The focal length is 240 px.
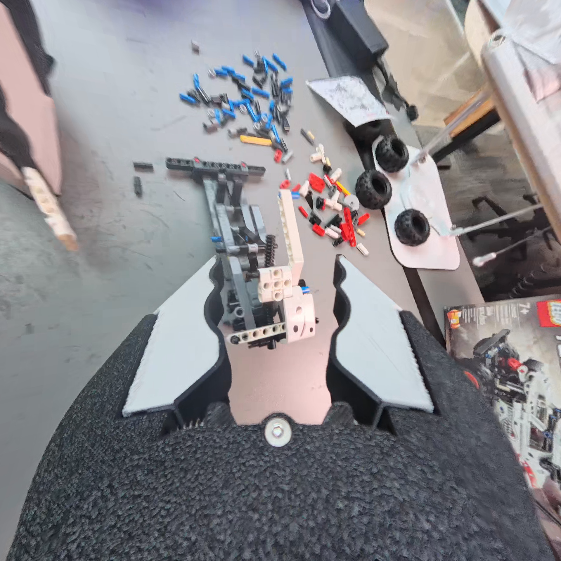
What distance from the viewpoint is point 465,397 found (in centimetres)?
6.3

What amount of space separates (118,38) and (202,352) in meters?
0.347

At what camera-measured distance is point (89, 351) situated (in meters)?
0.177

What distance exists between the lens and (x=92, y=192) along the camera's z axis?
0.201 meters

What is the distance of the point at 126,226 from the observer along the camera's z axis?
0.677ft

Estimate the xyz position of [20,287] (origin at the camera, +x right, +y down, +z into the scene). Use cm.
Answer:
(-18.6, 0.5, 16.8)

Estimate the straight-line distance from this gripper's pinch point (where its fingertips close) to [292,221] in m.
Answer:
0.031

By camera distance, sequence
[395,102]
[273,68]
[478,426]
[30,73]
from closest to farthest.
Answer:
[478,426] < [30,73] < [273,68] < [395,102]

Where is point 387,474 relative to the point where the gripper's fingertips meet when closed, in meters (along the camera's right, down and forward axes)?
(0.021, 0.052, -0.107)

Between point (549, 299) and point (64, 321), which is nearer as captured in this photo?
point (64, 321)

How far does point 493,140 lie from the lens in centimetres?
248.3

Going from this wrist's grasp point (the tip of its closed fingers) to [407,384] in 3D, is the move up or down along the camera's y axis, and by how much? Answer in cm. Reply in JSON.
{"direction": "down", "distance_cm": 4.3}

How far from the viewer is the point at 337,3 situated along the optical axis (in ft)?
1.267

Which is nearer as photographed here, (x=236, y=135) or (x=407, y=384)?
(x=407, y=384)

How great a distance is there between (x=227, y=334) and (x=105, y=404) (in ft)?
0.535

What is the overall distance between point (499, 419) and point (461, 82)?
350.2 cm

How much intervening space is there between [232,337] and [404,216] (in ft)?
0.996

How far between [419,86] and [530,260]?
174.0cm

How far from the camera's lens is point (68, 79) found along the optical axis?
0.212 meters

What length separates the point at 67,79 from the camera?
0.212 metres

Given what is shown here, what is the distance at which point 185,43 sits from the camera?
27.4 cm

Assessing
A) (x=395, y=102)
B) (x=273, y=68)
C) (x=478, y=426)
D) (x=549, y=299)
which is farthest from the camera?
(x=395, y=102)

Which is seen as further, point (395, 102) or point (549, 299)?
point (395, 102)

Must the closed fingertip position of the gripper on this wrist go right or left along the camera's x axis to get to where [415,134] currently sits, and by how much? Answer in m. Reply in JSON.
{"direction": "right", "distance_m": 0.258}

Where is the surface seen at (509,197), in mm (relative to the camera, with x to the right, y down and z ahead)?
(2274, -825, 2335)

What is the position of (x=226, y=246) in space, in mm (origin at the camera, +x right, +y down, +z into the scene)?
(-45, -28, 195)

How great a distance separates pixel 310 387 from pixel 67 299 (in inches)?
8.85
